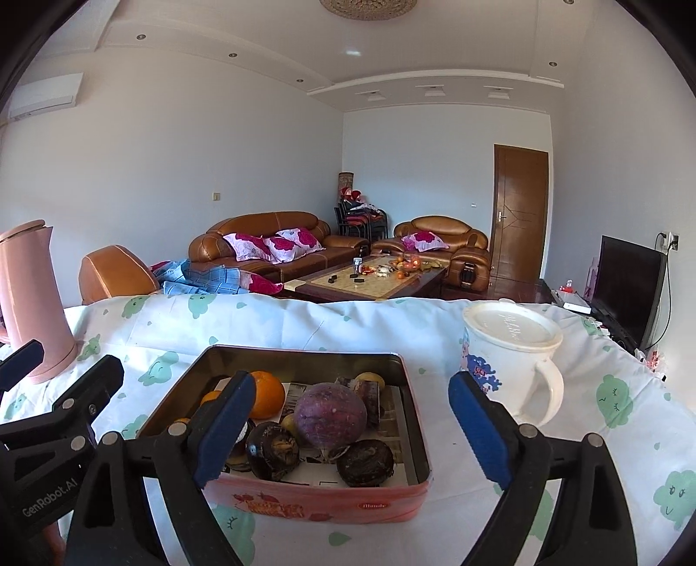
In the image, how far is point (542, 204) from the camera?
312.8 cm

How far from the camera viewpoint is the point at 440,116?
11.130 feet

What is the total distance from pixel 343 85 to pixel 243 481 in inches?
169.84

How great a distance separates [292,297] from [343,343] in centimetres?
137.7

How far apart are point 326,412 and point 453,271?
3.12 metres

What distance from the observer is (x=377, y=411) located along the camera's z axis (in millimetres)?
205

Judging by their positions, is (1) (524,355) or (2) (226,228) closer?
(1) (524,355)

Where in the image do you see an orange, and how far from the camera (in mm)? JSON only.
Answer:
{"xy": [268, 394], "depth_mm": 214}

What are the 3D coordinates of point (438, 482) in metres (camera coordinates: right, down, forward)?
(0.066, 0.137, 0.159)

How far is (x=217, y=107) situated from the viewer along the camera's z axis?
7.030 ft

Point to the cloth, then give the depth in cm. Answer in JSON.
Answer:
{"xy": [370, 325], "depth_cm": 31.3}

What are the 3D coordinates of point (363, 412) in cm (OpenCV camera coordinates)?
(0.9, 7.9, 17.6)

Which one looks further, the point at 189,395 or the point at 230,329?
the point at 230,329

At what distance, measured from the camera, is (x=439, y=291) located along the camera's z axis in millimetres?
2249

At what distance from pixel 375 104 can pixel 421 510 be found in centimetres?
490.4

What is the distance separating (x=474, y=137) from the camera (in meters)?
3.28

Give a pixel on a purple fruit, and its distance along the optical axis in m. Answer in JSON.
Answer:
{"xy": [331, 414], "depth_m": 0.164}

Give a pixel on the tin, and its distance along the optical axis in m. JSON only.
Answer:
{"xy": [313, 499], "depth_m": 0.117}

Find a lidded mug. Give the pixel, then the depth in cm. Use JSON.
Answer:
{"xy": [511, 362], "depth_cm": 17.6}

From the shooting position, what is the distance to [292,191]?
3.51m

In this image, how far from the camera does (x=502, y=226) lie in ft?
11.62

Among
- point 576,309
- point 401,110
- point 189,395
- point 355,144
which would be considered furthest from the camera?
point 355,144
